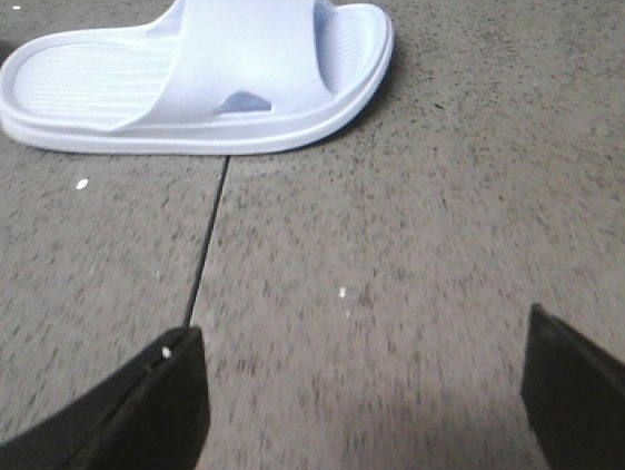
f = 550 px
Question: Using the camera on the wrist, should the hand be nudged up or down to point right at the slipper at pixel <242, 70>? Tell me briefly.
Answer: I'd say up.

